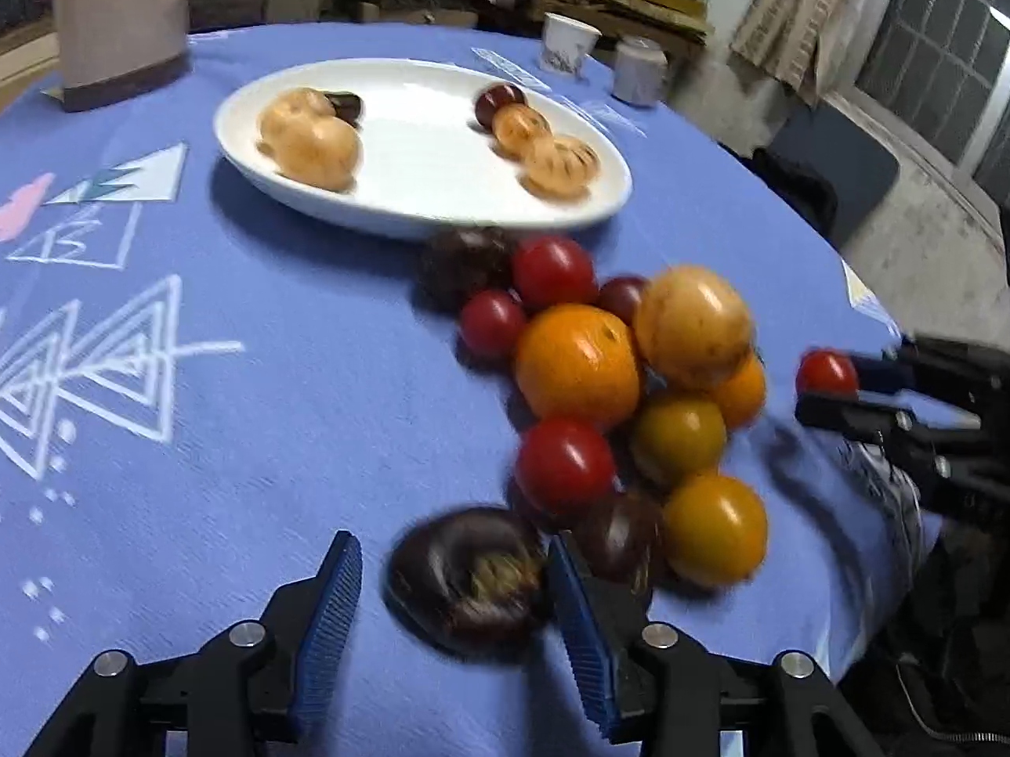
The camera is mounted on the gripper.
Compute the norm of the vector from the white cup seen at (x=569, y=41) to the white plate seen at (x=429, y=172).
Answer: 426mm.
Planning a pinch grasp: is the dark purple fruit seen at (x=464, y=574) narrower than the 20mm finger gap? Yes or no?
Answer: No.
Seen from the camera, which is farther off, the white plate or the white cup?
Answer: The white cup.
